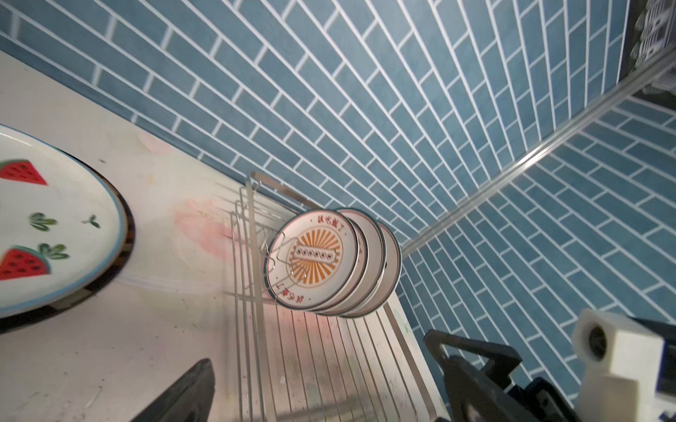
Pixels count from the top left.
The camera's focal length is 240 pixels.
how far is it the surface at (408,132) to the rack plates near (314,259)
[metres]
Looks like 0.414 m.
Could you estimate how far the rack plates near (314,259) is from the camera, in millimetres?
It's about 419 mm away.
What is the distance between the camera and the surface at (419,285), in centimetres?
I'd estimate 88.2 cm.
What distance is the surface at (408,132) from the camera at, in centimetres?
Depth: 61.1 cm.
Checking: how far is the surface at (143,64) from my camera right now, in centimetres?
Roughly 40.4 cm from the viewpoint.
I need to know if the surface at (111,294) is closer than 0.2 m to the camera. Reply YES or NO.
NO
